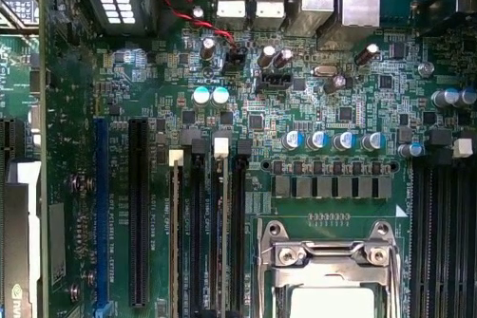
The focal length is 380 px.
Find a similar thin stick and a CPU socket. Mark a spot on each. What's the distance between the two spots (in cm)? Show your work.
Similar thin stick: pixel (175, 251), depth ≈ 18.2 cm
CPU socket: pixel (333, 299), depth ≈ 18.5 cm
Gap across the image ≈ 8.2 cm
Depth gap = 18.5 − 18.2 = 0.3 cm
Distance = √(gap across the image² + depth gap²) = √(8.2² + 0.3²) = 8.2 cm
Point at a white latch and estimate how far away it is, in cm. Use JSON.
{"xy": [220, 146], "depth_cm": 16.7}
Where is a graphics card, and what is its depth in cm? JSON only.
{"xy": [16, 289], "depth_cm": 11.7}
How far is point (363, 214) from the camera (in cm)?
19.0
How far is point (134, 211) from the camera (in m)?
0.183
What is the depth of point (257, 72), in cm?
18.6
